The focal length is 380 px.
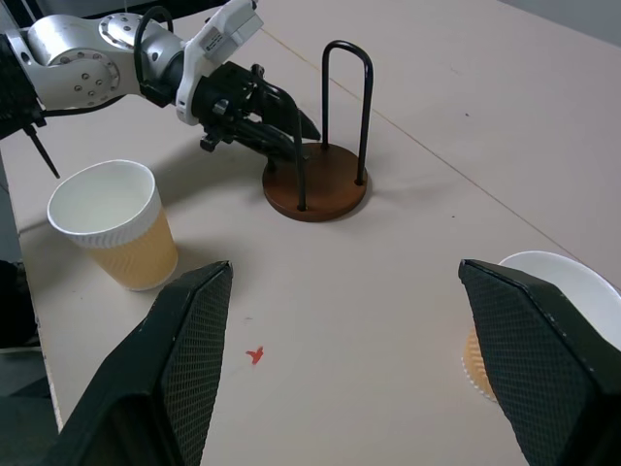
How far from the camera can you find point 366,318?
0.295 meters

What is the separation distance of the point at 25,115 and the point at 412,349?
0.354 meters

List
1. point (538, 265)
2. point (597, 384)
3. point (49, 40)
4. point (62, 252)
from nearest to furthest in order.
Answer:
point (597, 384), point (538, 265), point (49, 40), point (62, 252)

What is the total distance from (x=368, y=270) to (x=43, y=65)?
0.303m

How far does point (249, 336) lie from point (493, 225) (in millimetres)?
238

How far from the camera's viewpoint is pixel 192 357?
7.2 cm

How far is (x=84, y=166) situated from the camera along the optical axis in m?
0.411

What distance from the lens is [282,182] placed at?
37.7 cm

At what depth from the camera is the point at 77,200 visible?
27.9 cm

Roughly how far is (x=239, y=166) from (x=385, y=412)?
0.895 feet

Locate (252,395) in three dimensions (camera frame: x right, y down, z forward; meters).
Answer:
(-0.036, 0.111, 0.263)

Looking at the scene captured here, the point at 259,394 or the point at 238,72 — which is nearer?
the point at 259,394

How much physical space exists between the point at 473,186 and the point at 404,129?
0.109 meters

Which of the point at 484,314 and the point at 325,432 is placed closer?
the point at 484,314

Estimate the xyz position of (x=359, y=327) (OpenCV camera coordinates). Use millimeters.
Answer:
(41, 71, 291)

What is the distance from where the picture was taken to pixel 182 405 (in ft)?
0.219

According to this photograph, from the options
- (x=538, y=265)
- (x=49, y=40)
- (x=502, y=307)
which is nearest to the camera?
(x=502, y=307)

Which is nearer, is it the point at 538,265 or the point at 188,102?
the point at 538,265

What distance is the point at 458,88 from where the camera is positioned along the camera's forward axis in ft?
1.624

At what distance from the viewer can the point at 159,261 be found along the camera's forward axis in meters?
0.302

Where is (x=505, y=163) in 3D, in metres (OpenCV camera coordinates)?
(0.210, -0.075, 0.402)

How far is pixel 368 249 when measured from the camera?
0.337 m

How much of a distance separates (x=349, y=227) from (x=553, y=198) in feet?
0.666
